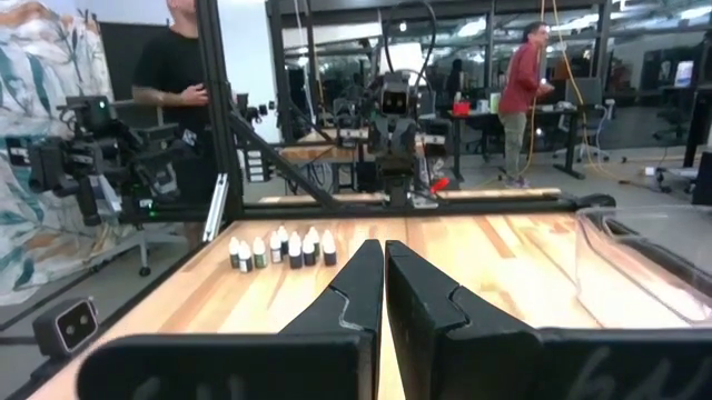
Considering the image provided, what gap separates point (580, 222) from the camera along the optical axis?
0.43m

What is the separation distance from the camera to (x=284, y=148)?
1.89 m

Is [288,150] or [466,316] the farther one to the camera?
[288,150]

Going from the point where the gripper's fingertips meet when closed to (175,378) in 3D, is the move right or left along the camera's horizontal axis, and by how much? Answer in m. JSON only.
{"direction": "left", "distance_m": 0.028}

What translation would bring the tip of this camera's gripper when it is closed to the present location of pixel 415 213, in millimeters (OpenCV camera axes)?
(120, 12, 660)

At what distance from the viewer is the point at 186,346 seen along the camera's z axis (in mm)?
34

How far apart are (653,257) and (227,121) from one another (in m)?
0.78

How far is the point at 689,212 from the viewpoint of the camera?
441mm

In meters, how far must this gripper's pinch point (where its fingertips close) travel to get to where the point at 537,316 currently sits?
0.38

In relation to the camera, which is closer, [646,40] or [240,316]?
[240,316]

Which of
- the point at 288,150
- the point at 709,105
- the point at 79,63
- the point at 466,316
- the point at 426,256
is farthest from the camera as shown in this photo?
the point at 709,105

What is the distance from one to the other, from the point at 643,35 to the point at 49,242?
5.99 metres

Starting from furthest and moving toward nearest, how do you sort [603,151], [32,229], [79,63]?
1. [603,151]
2. [79,63]
3. [32,229]

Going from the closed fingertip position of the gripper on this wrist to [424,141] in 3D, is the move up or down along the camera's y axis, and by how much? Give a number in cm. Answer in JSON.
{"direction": "up", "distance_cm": 11.3}

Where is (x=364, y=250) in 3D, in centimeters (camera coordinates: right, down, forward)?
(0.3, 1.4, 9.8)

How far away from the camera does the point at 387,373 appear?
0.34 meters

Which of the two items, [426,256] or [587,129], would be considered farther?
[587,129]

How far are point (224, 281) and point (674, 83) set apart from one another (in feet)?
17.69

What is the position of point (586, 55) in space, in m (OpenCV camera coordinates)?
(2.677, -1.663, 4.122)

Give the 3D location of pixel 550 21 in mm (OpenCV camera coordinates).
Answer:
(2203, -1999, 4028)

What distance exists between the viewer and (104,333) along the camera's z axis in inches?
16.79

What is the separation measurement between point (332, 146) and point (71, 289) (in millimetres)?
1972

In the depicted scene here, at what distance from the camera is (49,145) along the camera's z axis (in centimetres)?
62.8

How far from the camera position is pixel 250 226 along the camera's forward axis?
0.77m

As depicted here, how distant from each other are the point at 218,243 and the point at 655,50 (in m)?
5.30

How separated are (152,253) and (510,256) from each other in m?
2.84

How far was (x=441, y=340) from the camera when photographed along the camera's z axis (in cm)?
6.1
